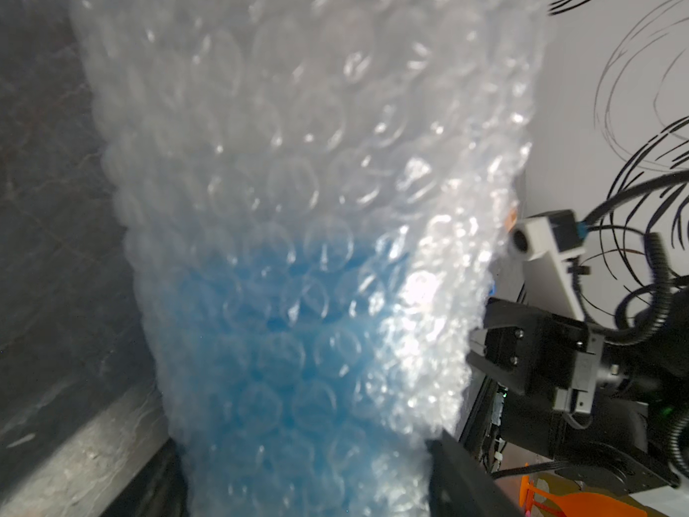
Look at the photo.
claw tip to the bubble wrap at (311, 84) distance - 8.6 cm
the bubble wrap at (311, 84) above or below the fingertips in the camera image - above
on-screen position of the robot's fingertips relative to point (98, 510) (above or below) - above
